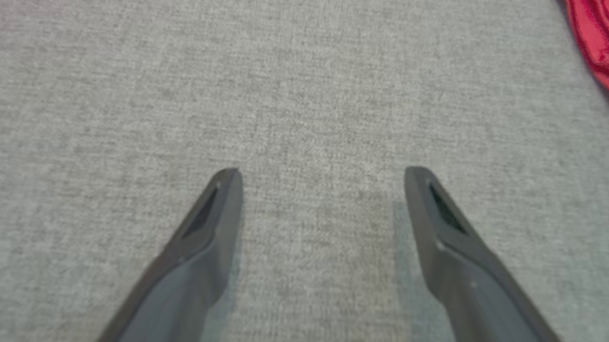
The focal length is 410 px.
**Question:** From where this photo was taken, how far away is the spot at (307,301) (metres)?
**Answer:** 0.102

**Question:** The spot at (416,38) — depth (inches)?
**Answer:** 5.6

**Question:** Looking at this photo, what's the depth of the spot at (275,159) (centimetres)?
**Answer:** 11.7

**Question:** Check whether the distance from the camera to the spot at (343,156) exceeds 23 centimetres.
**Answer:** no

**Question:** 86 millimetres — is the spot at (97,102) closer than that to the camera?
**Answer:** no

